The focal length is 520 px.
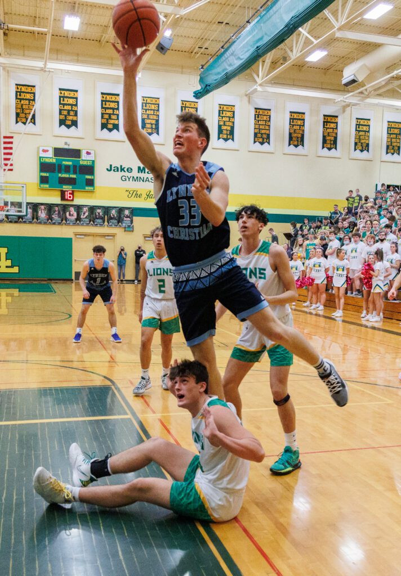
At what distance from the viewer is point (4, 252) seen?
2153cm

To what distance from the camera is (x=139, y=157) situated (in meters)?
3.00

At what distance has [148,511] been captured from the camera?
3027 millimetres

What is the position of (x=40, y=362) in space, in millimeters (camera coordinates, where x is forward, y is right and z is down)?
(6965, -2149, 1005)

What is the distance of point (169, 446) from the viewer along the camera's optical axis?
3.09m

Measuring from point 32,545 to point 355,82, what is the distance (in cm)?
2085

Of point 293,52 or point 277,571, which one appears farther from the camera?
point 293,52

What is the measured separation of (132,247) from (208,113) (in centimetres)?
682

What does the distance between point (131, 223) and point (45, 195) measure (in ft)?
12.5

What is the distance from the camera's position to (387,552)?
8.65ft

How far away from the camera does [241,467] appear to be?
2840 mm

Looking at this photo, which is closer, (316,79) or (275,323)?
(275,323)

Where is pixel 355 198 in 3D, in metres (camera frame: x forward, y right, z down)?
(22.62, 6.76, -3.93)

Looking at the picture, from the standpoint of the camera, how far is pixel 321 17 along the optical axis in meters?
18.3

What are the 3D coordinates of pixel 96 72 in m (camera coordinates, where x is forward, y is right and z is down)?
(20.48, -4.11, -8.55)

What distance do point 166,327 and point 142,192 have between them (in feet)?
59.2

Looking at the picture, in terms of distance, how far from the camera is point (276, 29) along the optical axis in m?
11.2

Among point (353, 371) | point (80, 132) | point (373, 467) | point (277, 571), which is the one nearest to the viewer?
point (277, 571)

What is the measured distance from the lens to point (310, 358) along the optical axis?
3.29 meters

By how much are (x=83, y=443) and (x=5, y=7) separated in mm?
19819

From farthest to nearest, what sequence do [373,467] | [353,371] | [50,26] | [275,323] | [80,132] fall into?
[80,132]
[50,26]
[353,371]
[373,467]
[275,323]

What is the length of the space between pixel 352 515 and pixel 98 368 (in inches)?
170

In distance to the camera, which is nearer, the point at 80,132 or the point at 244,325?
the point at 244,325
